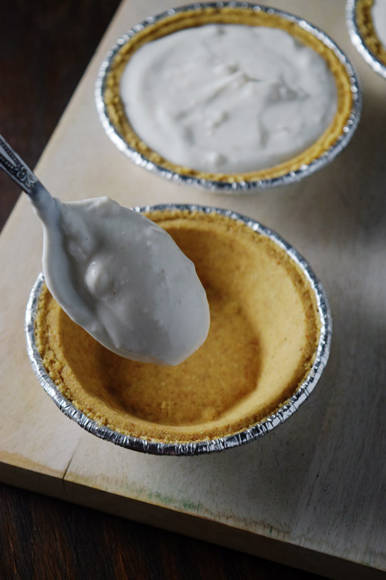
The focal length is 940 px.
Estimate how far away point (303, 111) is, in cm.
36.2
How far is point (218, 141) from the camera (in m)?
0.35
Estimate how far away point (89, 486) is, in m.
0.30
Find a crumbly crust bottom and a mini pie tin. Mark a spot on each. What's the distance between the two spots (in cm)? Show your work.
Crumbly crust bottom: pixel (228, 18), depth ≈ 39.3 cm
Mini pie tin: pixel (206, 443), depth ≈ 27.8 cm
Gap across the image ≈ 15.9 cm
Depth gap = 39.3 − 27.8 = 11.5 cm
Total distance = √(gap across the image² + depth gap²) = √(15.9² + 11.5²) = 19.6 cm
